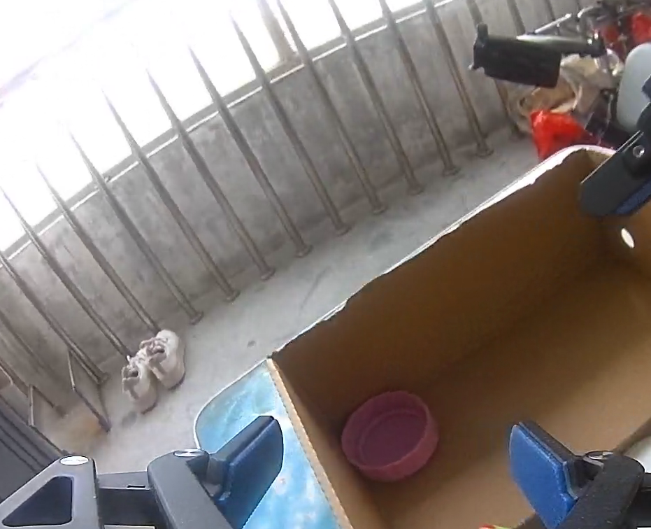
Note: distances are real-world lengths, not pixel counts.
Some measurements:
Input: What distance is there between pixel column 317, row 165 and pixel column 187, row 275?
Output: 1.9 feet
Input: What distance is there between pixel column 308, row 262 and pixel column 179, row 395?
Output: 2.1 feet
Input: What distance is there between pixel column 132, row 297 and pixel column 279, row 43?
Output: 3.2 feet
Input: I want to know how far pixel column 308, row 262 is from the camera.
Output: 6.2 feet
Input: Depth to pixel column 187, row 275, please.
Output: 5.9 feet
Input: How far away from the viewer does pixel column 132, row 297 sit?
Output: 5.8 feet
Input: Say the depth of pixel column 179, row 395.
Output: 5.3 feet
